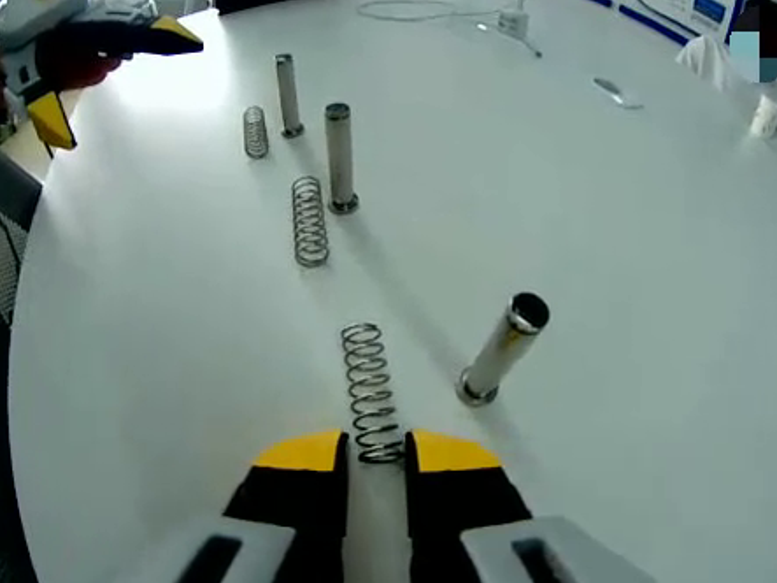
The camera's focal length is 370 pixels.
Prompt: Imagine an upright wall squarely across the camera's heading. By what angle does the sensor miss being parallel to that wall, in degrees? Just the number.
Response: 56

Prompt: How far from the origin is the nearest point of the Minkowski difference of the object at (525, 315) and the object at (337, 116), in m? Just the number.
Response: 0.103

